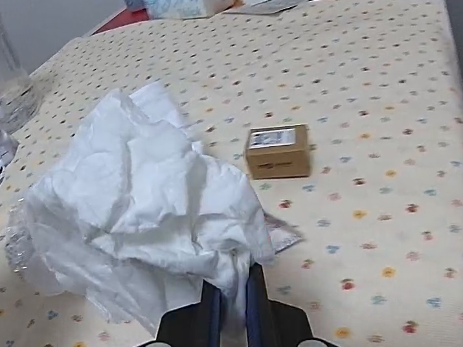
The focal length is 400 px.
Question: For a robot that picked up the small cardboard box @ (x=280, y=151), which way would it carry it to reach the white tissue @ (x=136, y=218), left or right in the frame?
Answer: Left.

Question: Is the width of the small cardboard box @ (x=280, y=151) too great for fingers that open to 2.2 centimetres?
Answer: Yes.

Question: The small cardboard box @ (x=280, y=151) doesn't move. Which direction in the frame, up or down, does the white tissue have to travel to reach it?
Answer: Up.

